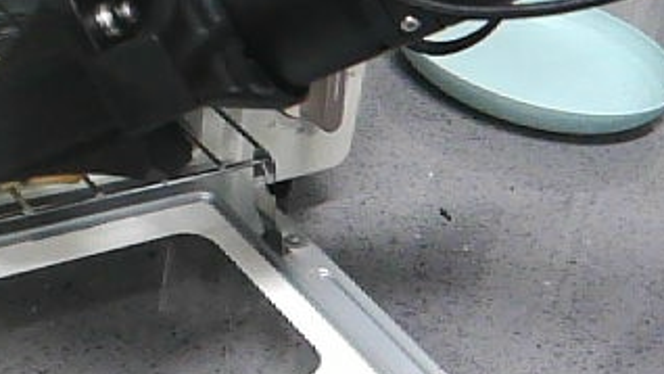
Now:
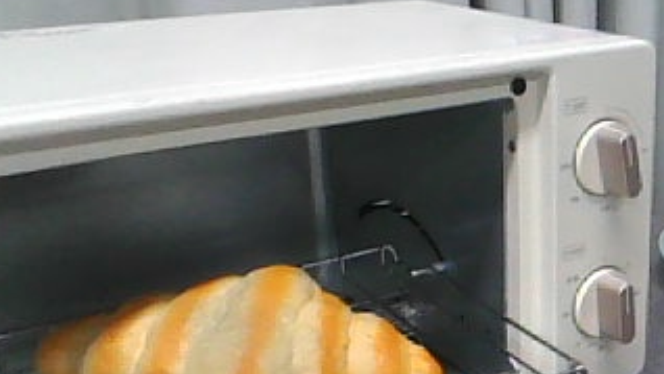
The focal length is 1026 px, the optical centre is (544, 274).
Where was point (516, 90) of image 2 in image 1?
out of view
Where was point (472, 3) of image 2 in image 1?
out of view
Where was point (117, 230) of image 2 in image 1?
out of view
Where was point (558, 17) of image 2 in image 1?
out of view
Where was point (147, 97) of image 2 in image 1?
out of view
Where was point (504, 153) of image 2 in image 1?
out of view
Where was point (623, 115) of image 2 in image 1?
out of view
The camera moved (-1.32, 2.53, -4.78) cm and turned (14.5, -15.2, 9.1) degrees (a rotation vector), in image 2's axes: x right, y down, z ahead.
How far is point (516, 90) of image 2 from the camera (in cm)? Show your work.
Match in image 1: out of view, so can't triangulate
Depth ≈ 43.8 cm
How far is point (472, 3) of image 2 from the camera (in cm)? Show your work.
Match in image 1: out of view, so can't triangulate
Depth ≈ 76.8 cm
